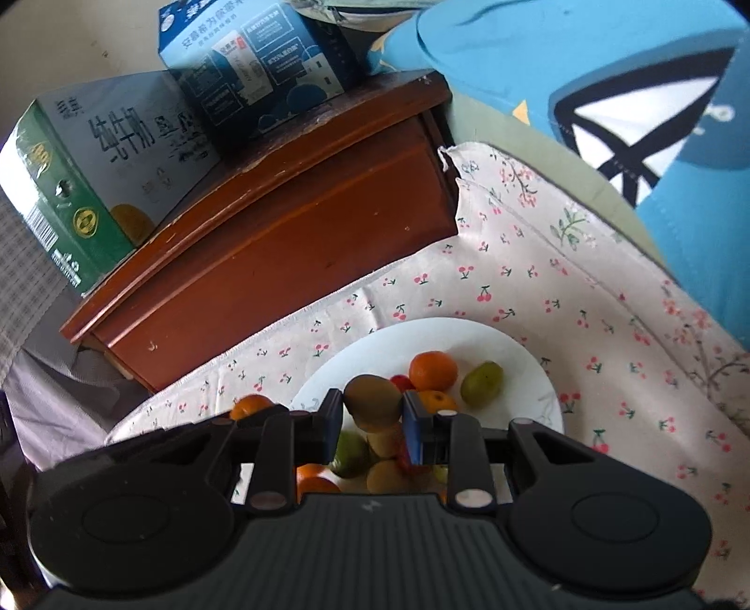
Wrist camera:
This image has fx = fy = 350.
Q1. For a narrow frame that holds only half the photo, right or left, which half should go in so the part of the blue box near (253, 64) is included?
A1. left

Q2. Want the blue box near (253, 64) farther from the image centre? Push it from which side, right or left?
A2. right

